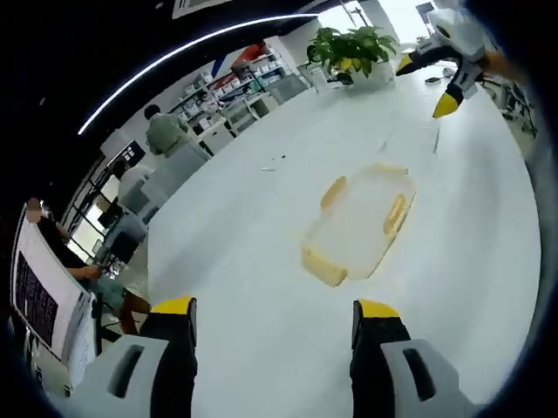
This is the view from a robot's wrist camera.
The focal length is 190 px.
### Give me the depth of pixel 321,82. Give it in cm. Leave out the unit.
77.7

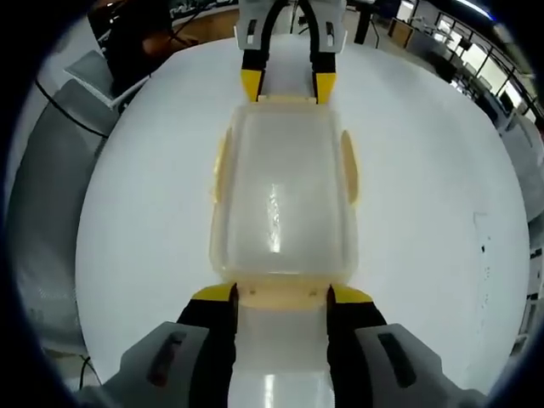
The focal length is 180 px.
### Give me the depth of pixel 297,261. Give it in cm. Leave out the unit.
11.9

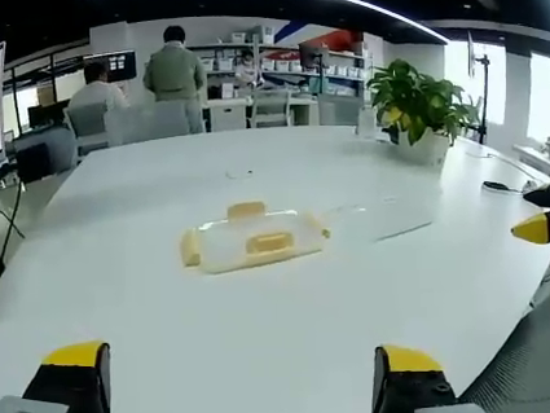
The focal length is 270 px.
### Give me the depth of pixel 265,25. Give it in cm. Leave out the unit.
569.3

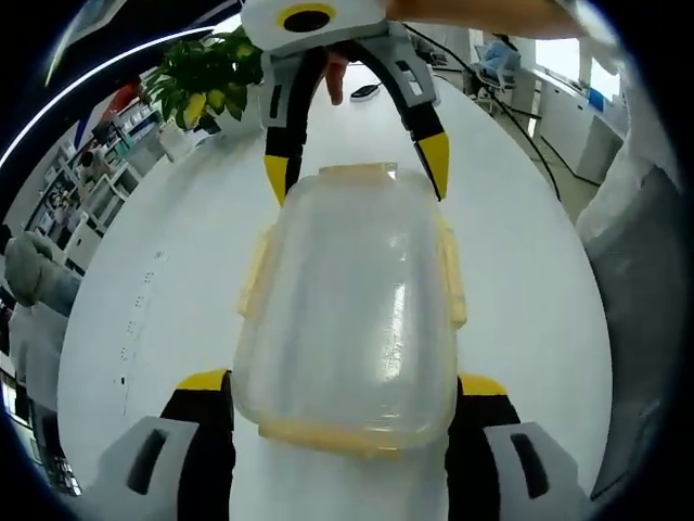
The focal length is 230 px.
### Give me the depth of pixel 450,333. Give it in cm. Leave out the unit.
9.0

